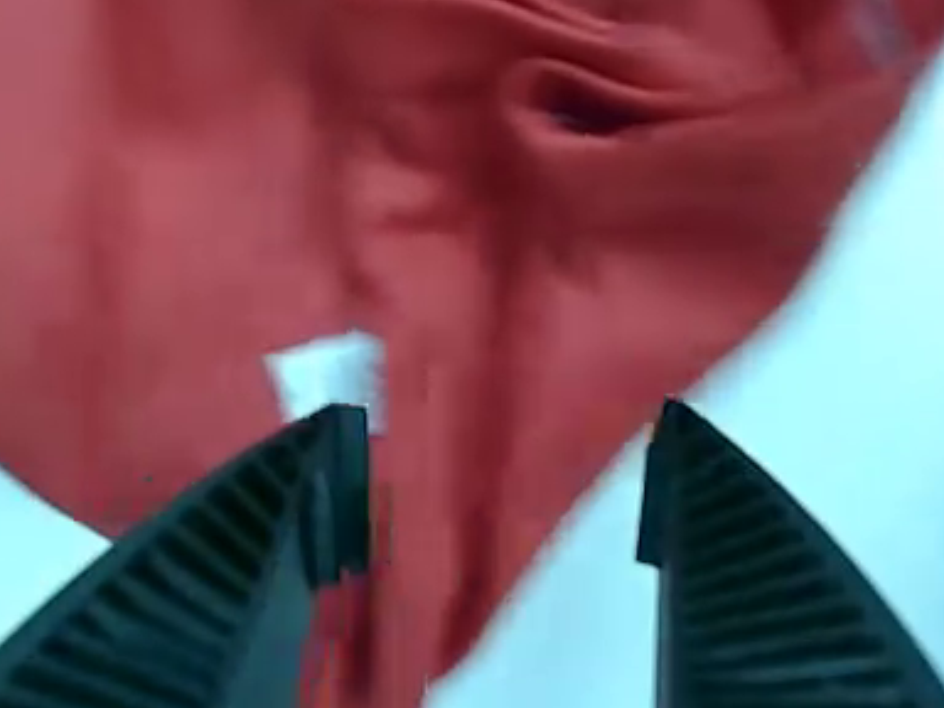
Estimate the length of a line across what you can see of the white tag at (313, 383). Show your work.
Physical size ≈ 1.9 cm
Endpoints: (277, 385), (380, 381)
Size in pixels = sqrt((380 - 277)^2 + (385 - 381)^2) = 103 px
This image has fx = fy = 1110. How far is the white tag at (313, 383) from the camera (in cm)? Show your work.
Distance from the camera = focal length * physical size / size in pixels = 1110 * 1.9 / 103 = 20.5 cm
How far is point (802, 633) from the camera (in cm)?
9.2
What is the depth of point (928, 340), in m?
0.207
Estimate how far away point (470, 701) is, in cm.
23.4
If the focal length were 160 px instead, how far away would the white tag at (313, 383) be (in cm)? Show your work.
Distance from the camera = focal length * physical size / size in pixels = 160 * 1.9 / 103 = 3.0 cm
